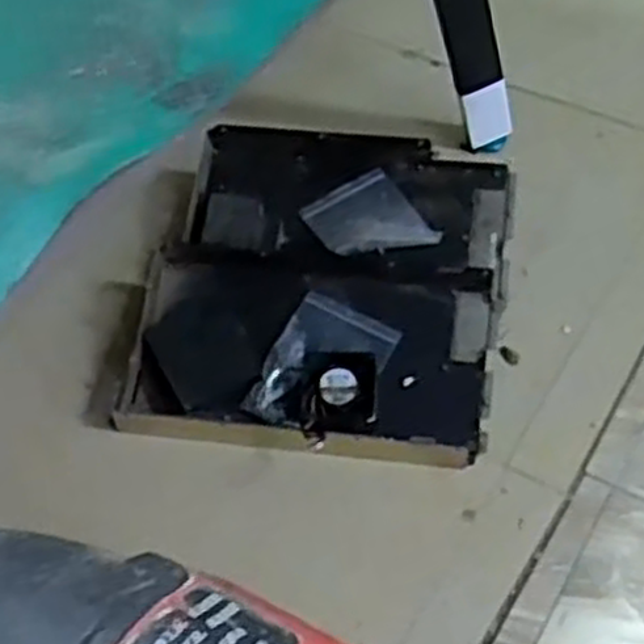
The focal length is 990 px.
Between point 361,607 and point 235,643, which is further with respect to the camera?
point 361,607

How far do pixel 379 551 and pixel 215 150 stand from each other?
57.0cm

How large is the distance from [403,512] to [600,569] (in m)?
0.20

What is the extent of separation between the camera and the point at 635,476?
103.2 cm

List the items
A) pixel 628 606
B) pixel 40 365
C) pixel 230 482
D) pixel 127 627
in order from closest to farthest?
pixel 127 627 → pixel 628 606 → pixel 230 482 → pixel 40 365

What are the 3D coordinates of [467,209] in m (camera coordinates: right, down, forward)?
(0.181, -0.140, 1.237)

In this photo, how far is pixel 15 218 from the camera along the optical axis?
26.9 centimetres

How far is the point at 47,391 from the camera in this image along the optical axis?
1134mm

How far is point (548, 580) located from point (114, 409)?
19.62 inches

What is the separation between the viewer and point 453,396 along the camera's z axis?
108.3 cm

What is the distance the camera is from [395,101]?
1.47 m

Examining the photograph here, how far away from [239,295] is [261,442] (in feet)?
0.62

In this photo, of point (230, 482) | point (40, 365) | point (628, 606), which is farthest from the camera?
point (40, 365)

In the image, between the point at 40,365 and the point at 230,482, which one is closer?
the point at 230,482

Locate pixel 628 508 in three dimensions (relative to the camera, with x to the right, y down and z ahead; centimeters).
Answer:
(31.9, 19.3, 100.9)

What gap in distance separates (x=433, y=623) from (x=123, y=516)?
348 millimetres

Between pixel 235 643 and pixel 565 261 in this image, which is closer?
pixel 235 643

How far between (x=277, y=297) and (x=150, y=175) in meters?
0.25

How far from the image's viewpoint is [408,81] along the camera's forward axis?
1453mm

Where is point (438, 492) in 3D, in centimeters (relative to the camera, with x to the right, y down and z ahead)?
(12.2, 17.7, 101.8)

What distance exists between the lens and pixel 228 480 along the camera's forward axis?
1054mm

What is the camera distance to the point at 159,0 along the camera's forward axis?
33.7cm

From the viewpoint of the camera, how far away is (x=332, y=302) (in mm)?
1143
